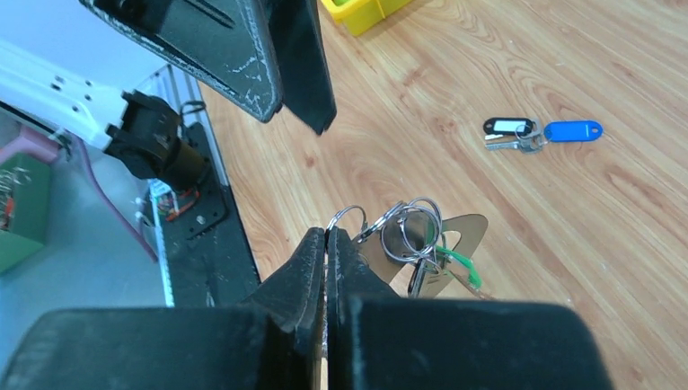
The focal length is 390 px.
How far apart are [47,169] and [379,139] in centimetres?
66.7

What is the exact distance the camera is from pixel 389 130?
0.469 m

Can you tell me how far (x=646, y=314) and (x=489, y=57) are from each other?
12.04 inches

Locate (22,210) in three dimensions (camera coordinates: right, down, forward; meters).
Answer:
(-0.541, 0.027, 0.619)

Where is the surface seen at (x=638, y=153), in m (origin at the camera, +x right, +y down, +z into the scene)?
(0.265, -0.038, 0.356)

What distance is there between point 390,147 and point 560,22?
9.42 inches

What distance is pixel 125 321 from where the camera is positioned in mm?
33

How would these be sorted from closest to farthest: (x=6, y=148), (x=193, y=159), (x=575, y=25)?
1. (x=575, y=25)
2. (x=193, y=159)
3. (x=6, y=148)

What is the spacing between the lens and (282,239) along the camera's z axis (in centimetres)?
46.1

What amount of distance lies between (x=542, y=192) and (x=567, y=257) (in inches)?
2.54

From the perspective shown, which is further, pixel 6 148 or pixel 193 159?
pixel 6 148

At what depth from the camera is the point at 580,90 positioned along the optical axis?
401mm

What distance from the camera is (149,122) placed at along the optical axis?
1.448ft

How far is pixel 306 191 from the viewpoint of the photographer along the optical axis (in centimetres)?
47.8

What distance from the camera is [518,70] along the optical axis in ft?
1.438

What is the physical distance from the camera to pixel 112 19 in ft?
0.464

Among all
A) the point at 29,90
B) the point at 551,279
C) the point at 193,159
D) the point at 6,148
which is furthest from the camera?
the point at 6,148

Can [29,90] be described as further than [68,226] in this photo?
No

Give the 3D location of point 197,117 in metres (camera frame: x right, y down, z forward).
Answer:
(-0.244, -0.129, 0.626)

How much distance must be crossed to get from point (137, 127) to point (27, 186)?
392 mm

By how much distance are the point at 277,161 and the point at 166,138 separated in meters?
0.141

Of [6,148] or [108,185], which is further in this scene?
[6,148]

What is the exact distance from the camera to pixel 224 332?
33mm
